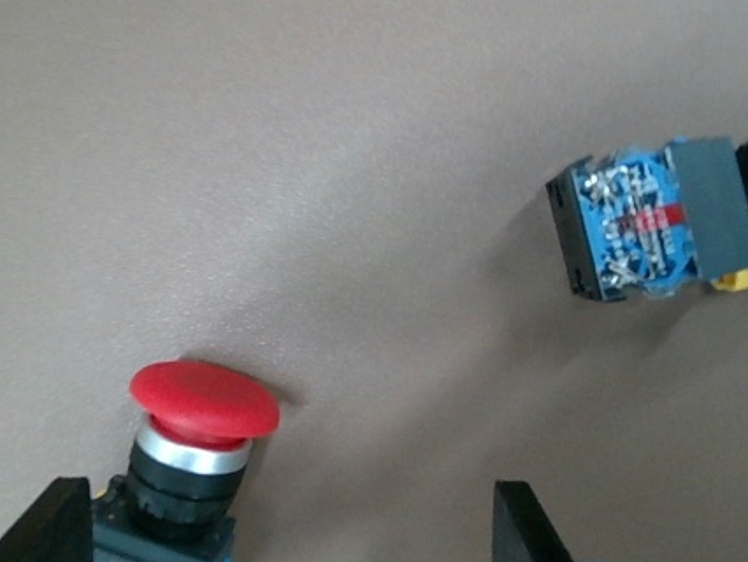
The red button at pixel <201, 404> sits 17 centimetres from the camera.
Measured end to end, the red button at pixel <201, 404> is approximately 4 centimetres.
